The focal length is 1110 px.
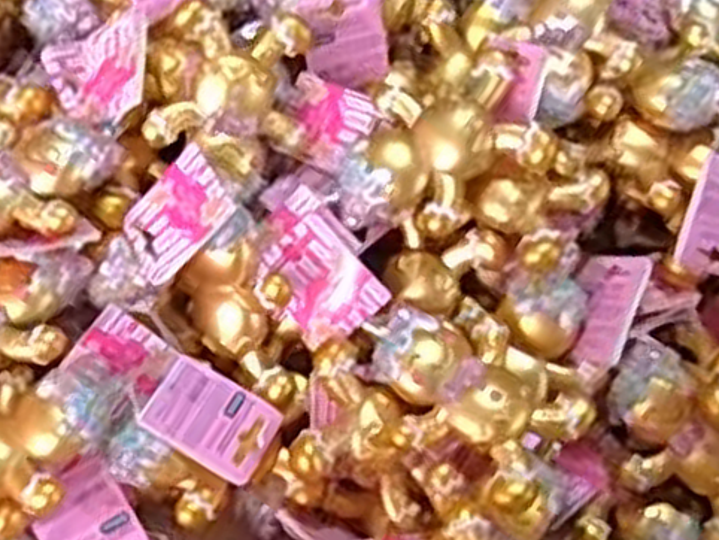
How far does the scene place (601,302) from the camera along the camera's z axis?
581mm

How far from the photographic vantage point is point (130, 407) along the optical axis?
52.6 centimetres

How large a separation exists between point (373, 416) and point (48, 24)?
289 mm

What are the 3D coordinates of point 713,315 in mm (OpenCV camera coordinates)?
(205, 27, 654)

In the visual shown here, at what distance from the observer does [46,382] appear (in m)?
0.511

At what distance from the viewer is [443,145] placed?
0.565 metres

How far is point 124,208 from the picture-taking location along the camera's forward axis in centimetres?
56.3

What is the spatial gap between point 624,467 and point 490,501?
9.5cm

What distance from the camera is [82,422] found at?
19.71 inches

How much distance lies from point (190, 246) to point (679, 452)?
0.874 feet

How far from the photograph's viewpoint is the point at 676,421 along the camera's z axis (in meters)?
0.558

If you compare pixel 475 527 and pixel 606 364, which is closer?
pixel 475 527

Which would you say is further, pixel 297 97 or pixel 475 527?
pixel 297 97

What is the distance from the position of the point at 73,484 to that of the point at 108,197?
5.70 inches

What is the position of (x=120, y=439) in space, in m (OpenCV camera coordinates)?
(-0.114, 0.081, 0.523)

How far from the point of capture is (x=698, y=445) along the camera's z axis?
0.564 meters

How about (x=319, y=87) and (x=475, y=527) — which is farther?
(x=319, y=87)

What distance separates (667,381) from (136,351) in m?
0.267

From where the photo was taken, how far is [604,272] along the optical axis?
0.600 metres

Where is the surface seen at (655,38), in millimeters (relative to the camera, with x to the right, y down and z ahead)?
(167, -131, 635)

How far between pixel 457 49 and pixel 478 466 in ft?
0.762
